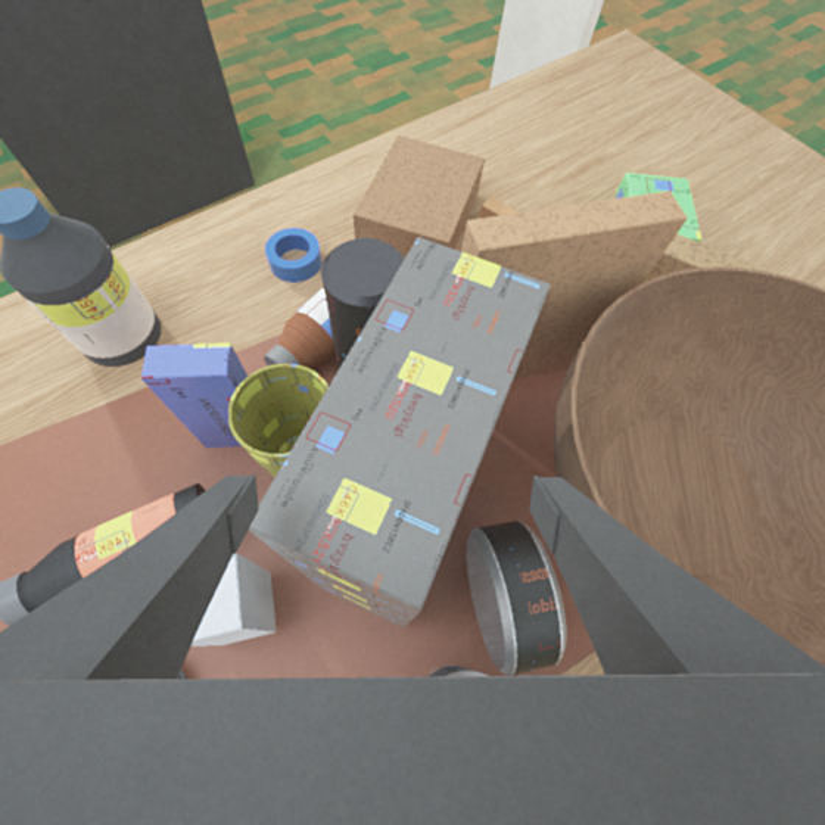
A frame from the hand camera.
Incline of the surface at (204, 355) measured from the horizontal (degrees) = 0
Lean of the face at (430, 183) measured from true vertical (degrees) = 90
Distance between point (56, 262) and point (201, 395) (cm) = 13.3
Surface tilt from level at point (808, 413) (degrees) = 57
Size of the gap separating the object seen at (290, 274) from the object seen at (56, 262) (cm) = 10.7
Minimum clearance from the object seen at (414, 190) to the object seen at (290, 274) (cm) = 3.4
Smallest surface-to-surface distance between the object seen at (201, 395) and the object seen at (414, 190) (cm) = 19.2
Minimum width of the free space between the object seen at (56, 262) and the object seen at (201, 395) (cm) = 8.9
